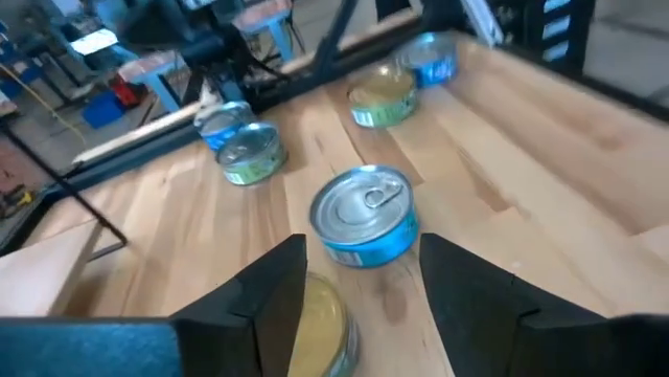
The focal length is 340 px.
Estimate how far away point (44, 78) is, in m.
4.295
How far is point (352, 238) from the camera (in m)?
0.246
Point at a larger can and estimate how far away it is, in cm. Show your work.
Pixel: (363, 220)
Opposite edges: (322, 240), (412, 194)
Apparent span = √((412 − 322)² + (240 − 194)²) = 101 px
True span ≈ 7.7 cm
Depth = focal length × true span ÷ apparent span = 340 × 7.7 ÷ 101 = 25.9 cm
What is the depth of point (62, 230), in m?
0.480
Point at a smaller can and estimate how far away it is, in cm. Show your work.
Pixel: (252, 155)
Opposite edges: (222, 167), (279, 139)
Apparent span = √((279 − 222)² + (167 − 139)²) = 64 px
True span ≈ 7.4 cm
Depth = focal length × true span ÷ apparent span = 340 × 7.4 ÷ 64 = 39.3 cm
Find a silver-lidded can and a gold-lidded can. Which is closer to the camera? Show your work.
Silver-lidded can: at (220, 120), depth ≈ 49.9 cm
Gold-lidded can: at (382, 93), depth ≈ 39.6 cm
Comparison: 39.6 < 49.9
Closer to the camera: gold-lidded can
